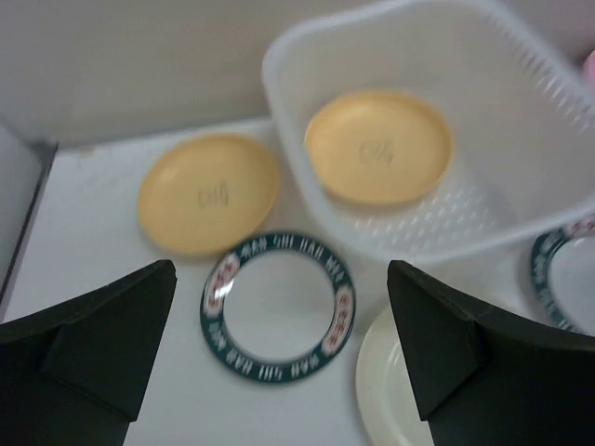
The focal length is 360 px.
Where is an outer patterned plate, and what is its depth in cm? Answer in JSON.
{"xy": [271, 372], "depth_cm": 38.4}
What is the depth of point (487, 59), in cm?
44.6
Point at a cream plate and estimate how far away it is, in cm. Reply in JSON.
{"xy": [383, 387], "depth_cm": 36.4}
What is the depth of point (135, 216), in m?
0.517
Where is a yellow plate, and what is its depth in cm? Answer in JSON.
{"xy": [207, 194], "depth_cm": 51.6}
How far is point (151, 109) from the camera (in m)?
0.589
